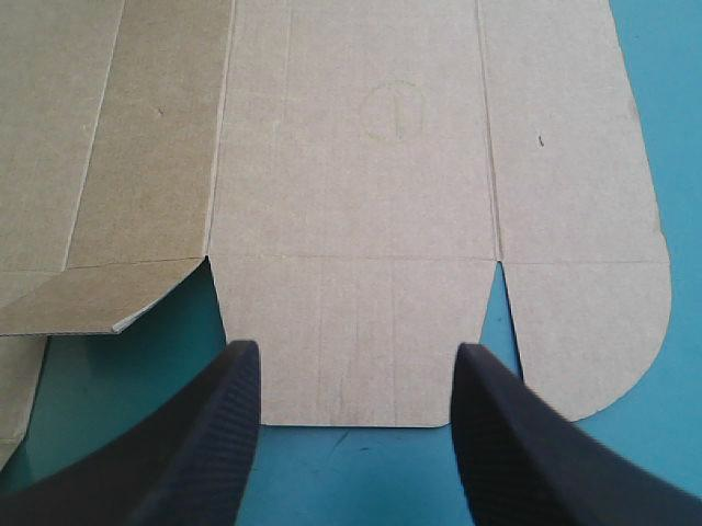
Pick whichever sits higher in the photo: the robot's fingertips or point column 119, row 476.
The robot's fingertips.

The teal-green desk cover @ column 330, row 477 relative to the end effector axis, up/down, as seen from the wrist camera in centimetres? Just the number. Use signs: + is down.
+15

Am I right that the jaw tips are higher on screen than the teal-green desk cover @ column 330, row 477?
Yes.

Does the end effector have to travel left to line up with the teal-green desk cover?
Yes.

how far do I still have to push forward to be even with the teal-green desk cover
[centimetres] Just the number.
13

